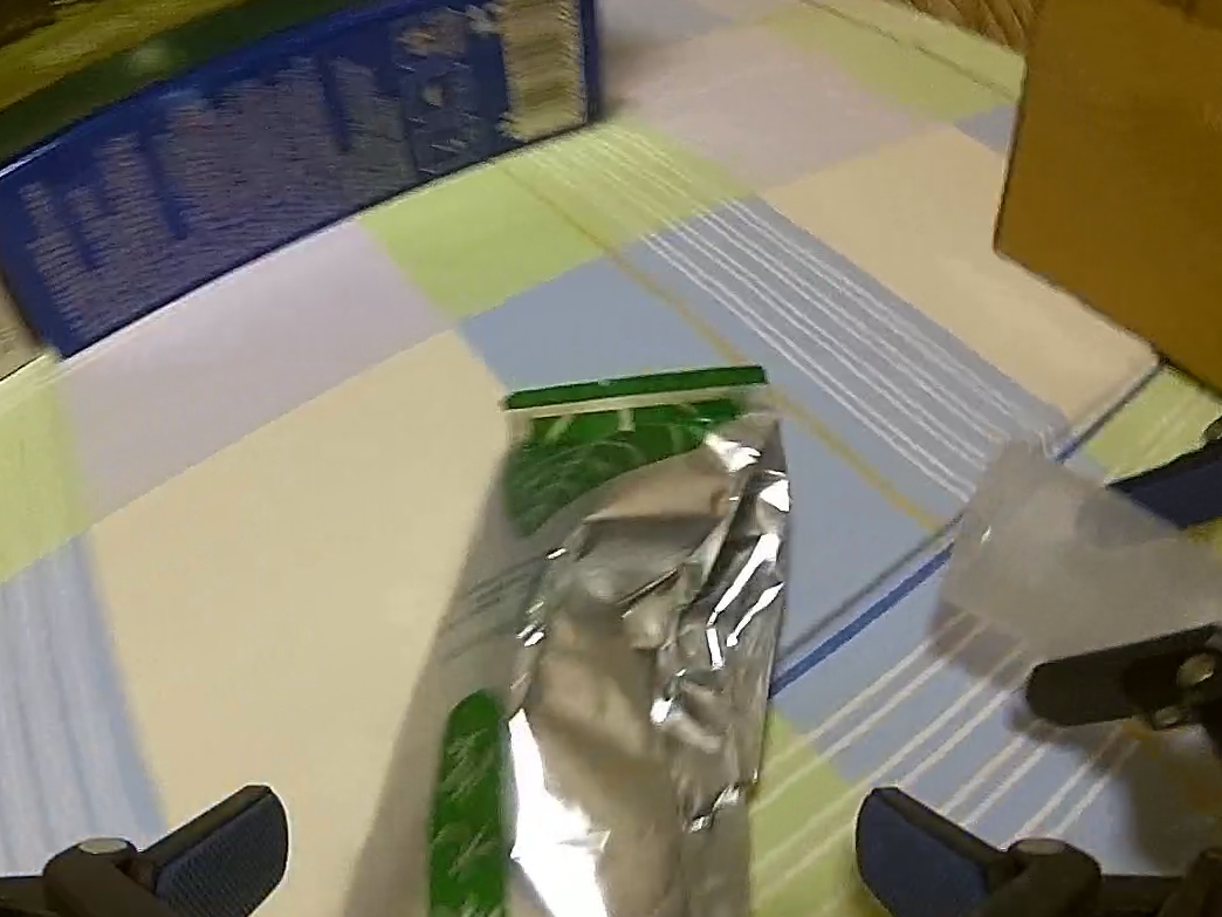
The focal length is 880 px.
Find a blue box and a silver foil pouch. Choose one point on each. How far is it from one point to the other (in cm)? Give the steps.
Blue box: pixel (315, 123), depth ≈ 31.0 cm
Silver foil pouch: pixel (555, 853), depth ≈ 15.3 cm
Offset across the image ≈ 25.7 cm
Depth offset = 31.0 - 15.3 = 15.7 cm
Total distance = √(offset across the image² + depth offset²) = √(25.7² + 15.7²) = 30.1 cm
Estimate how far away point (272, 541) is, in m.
0.25
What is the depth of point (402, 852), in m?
0.17
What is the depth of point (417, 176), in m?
0.35
